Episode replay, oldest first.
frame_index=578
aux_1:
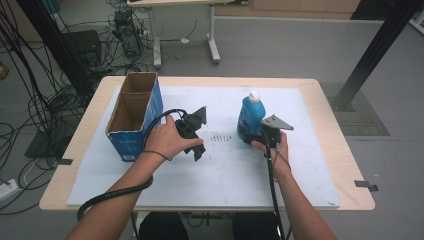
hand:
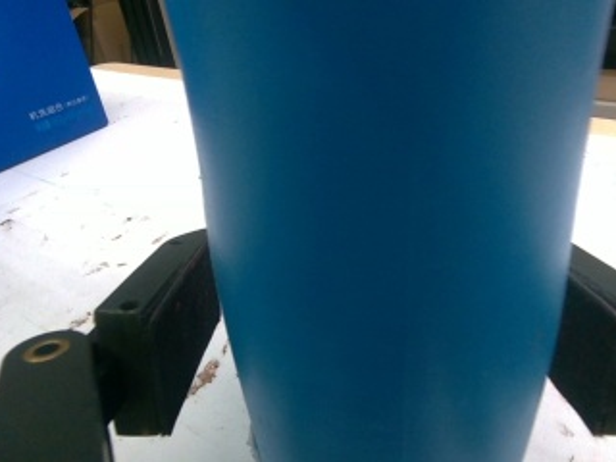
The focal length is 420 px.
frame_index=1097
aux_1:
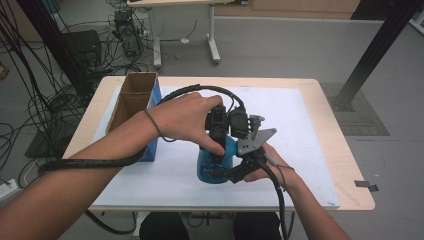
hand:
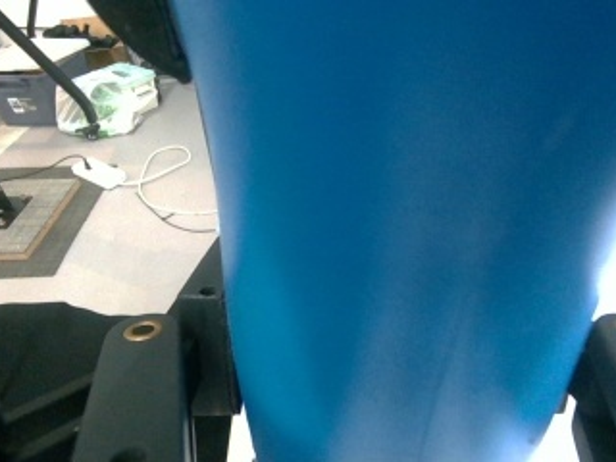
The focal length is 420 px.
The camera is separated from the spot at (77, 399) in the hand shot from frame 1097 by seven centimetres.
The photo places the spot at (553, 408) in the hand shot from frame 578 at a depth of twelve centimetres.
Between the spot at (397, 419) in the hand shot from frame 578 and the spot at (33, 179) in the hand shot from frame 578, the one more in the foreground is the spot at (397, 419) in the hand shot from frame 578.
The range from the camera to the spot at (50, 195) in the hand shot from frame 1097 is one hundred sixty-seven centimetres.
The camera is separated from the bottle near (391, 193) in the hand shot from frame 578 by five centimetres.
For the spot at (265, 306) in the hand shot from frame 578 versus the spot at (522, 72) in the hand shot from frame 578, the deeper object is the spot at (265, 306) in the hand shot from frame 578.
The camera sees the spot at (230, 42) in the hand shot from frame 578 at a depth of five centimetres.
